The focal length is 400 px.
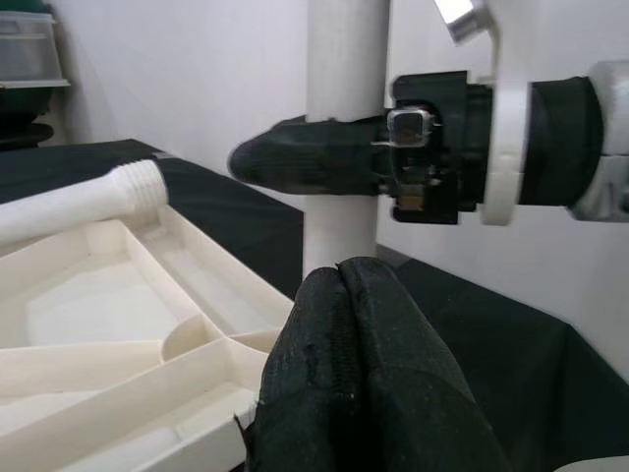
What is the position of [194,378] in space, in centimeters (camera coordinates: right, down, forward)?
(-7.4, 8.5, 24.0)

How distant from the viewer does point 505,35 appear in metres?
0.129

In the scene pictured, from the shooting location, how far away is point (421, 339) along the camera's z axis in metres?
0.066

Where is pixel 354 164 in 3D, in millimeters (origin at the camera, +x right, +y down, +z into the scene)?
(14, -28, 156)

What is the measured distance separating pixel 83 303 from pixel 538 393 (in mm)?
373

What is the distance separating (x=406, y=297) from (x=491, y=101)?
9.4cm

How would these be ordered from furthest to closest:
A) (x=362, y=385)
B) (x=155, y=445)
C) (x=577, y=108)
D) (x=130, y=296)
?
(x=130, y=296)
(x=155, y=445)
(x=577, y=108)
(x=362, y=385)

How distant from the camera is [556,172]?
138mm

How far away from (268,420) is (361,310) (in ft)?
0.079

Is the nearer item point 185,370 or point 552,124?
point 552,124

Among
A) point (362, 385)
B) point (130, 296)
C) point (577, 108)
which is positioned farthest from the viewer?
point (130, 296)

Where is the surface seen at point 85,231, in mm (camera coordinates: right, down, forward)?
(-223, -5, 383)

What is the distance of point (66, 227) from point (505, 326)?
0.411 meters

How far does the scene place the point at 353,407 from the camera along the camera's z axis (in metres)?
0.059

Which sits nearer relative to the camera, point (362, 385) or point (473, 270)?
point (362, 385)

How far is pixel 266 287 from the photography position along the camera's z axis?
329 millimetres

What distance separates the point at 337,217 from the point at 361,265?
9.7 centimetres

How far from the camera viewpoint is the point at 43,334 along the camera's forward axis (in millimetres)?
306

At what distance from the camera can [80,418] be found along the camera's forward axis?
0.207 m

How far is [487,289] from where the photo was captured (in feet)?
1.346

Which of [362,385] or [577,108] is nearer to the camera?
[362,385]

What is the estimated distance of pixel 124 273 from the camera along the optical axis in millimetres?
390
